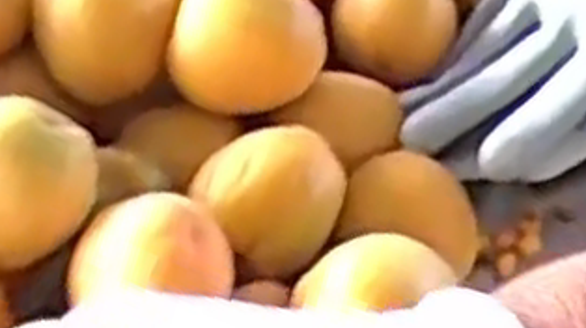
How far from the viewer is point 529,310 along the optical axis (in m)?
0.280

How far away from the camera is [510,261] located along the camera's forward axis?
48.3 centimetres

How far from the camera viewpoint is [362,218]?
46.6 centimetres

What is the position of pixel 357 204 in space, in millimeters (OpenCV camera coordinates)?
(23, 14, 466)

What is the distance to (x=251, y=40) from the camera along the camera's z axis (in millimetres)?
463

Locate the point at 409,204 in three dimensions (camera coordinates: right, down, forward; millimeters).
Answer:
(42, 14, 471)

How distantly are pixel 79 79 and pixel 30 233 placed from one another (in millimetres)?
77

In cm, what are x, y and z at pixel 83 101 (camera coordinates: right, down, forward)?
(-7.5, -2.3, 48.4)

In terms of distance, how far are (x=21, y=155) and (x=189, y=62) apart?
0.076 m

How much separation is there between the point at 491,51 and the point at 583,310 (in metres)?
0.243

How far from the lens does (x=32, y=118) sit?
16.49 inches

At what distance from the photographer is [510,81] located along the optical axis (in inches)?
19.47

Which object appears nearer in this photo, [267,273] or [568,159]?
[267,273]

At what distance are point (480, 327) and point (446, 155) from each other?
0.715ft

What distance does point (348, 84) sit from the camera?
0.499 meters

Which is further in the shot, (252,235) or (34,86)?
(34,86)

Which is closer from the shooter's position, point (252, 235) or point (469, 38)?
point (252, 235)

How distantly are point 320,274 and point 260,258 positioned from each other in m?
0.026

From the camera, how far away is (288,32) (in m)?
0.470

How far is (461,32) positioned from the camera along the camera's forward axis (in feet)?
1.708
